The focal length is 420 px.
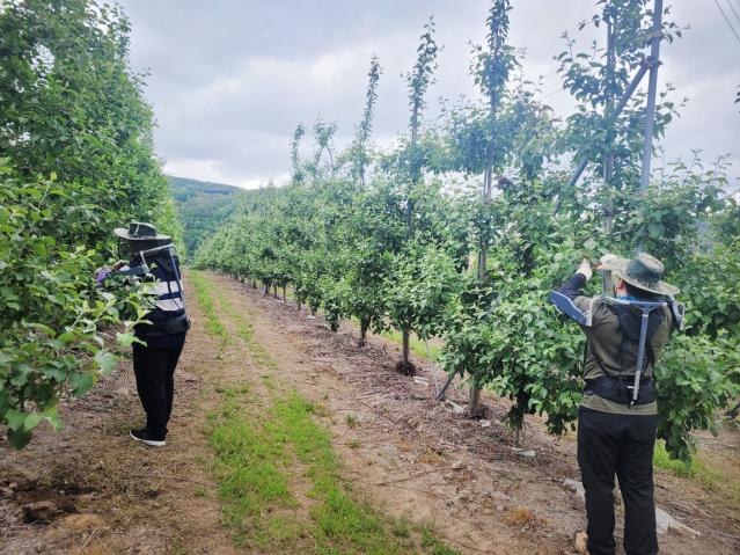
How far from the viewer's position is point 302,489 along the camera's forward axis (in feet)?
15.2

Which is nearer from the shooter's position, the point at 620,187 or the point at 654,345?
the point at 654,345

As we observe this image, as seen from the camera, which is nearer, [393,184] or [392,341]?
[393,184]

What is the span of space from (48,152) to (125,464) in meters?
3.54

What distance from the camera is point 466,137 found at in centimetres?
748

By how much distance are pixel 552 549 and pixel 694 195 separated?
12.3 ft

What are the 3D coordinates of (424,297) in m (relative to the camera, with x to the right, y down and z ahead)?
(0.94, 0.34, 7.31)

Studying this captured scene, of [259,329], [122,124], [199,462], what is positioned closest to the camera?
[199,462]

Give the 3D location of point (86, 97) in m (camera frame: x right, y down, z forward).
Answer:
(-3.57, -2.26, 5.32)

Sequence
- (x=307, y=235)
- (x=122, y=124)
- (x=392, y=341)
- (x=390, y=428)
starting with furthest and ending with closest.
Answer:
(x=307, y=235) > (x=392, y=341) > (x=122, y=124) > (x=390, y=428)

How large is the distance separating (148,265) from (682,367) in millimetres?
5706

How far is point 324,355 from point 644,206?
8.67 m

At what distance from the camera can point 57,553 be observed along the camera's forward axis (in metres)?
3.22

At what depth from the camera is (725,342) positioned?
13.6ft

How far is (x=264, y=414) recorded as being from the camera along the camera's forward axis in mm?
6682

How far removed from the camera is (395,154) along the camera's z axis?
1023 cm

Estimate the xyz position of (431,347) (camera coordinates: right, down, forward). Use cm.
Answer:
(249, 282, 1712)

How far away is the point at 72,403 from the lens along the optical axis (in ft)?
19.5

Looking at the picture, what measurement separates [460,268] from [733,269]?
159 inches

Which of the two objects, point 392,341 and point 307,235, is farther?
point 307,235

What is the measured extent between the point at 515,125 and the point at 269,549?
6.91 meters

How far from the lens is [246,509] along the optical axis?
13.4 ft

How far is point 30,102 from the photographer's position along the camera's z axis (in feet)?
14.9
